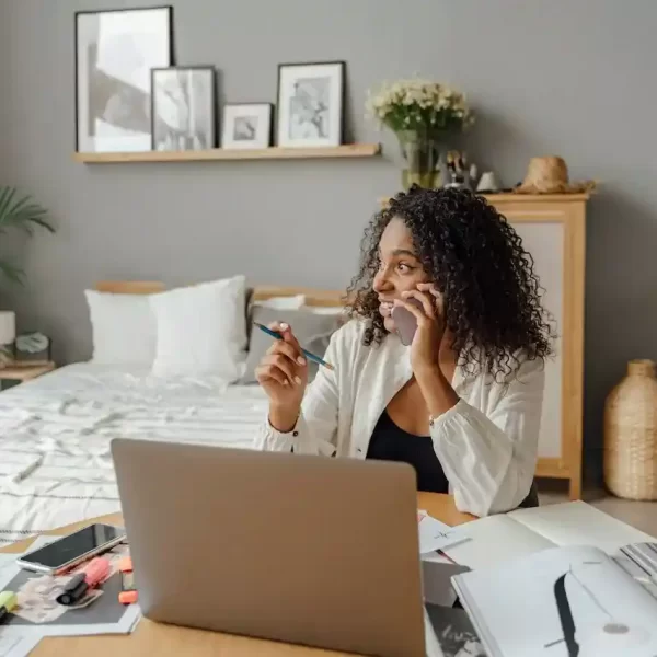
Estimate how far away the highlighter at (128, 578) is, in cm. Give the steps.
Opposite edges: (128, 556), (128, 605)
Physical size ~ 6.4 cm
Apparent size = 605 - 556 = 49 px
Focal length ~ 810 px
Distance from the camera = focal length * physical size / apparent size = 810 * 6.4 / 49 = 105.8 cm
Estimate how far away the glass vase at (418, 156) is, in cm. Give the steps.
Opposite edges: (407, 130), (407, 189)
Physical size ~ 24.3 cm
Apparent size = 189 - 130 = 59 px
Distance from the camera = focal length * physical size / apparent size = 810 * 24.3 / 59 = 333.6 cm
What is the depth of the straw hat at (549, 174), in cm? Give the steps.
Opposite edges: (517, 186), (595, 186)
Physical size ~ 30.4 cm
Apparent size = 595 - 517 = 78 px
Distance from the camera = focal length * physical size / apparent size = 810 * 30.4 / 78 = 315.7 cm
